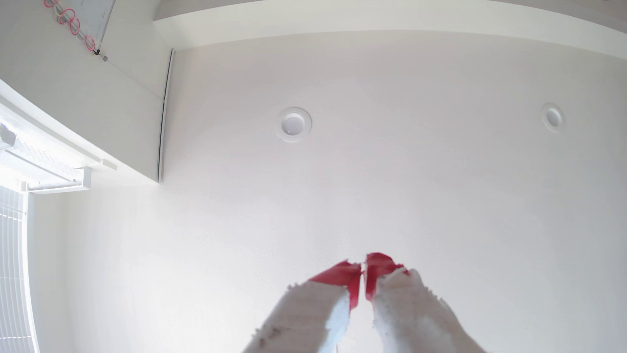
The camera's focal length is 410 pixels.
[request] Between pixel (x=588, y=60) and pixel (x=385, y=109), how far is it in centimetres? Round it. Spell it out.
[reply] fifty-three centimetres
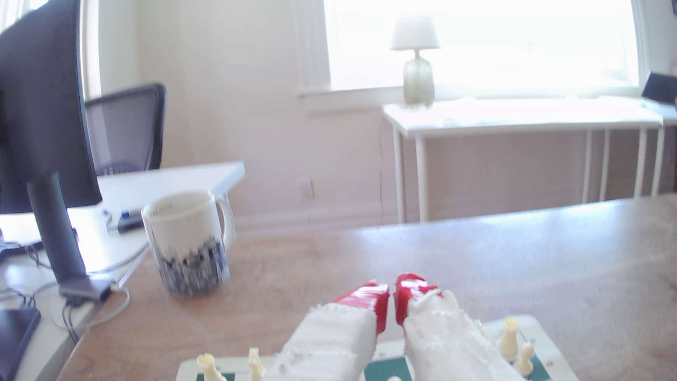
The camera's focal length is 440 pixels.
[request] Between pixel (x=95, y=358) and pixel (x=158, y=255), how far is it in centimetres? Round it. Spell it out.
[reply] fifteen centimetres
